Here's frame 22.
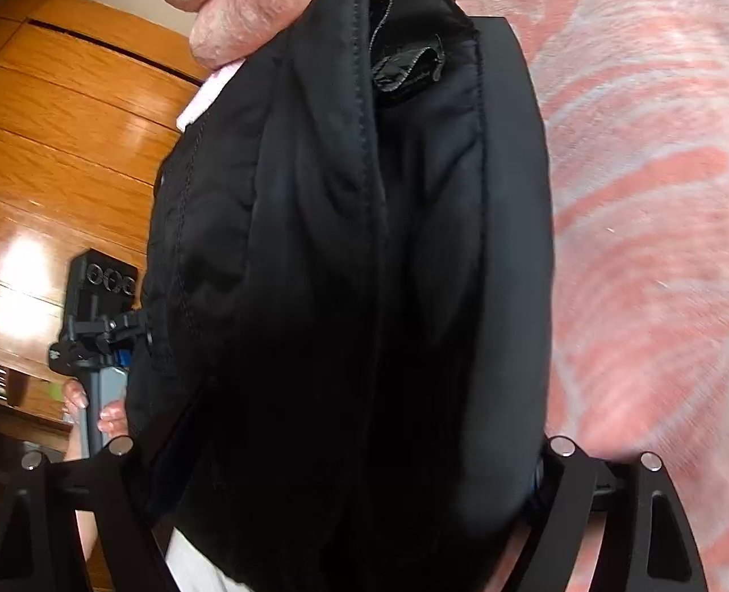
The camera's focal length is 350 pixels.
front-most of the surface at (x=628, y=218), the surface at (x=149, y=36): The surface at (x=628, y=218)
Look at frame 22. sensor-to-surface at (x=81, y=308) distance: 0.2 m
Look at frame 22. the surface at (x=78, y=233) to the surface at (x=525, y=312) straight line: 2.0 m
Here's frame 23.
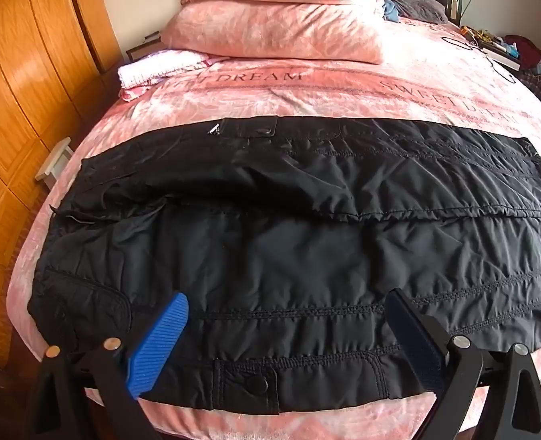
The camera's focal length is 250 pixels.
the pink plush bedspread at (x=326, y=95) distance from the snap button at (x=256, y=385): 0.5 m
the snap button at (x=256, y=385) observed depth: 0.2 m
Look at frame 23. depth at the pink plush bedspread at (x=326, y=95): 0.4 m
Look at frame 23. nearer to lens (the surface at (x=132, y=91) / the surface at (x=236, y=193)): The surface at (x=236, y=193)
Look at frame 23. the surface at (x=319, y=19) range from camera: 0.4 m
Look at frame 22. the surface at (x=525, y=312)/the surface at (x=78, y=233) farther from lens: The surface at (x=78, y=233)
